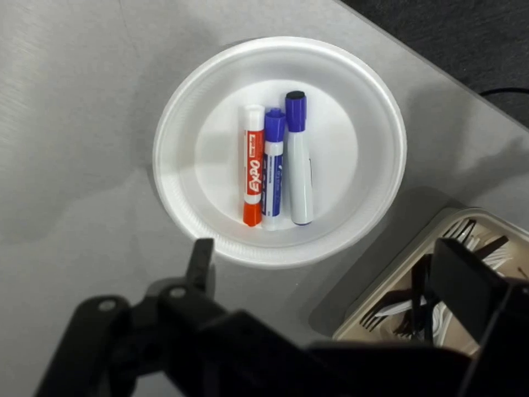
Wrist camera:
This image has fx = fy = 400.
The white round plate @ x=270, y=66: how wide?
220 mm
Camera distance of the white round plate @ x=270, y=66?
About 335 mm from the camera.
